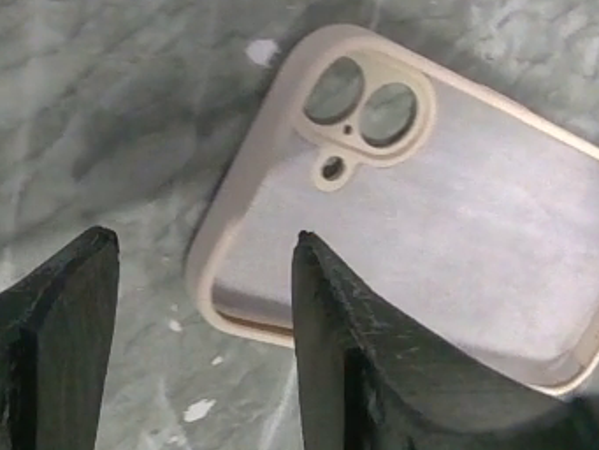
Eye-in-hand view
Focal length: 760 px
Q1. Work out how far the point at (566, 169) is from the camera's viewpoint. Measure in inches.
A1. It's 8.9 inches away.

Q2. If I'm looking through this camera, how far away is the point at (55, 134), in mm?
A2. The camera is 147 millimeters from the point at (55, 134).

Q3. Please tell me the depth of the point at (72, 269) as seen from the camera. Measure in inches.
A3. I'd estimate 4.5 inches.

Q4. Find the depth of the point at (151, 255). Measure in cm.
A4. 17.1 centimeters or so.

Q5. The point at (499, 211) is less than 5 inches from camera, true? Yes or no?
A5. No.

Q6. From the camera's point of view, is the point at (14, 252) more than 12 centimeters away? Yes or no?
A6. Yes.

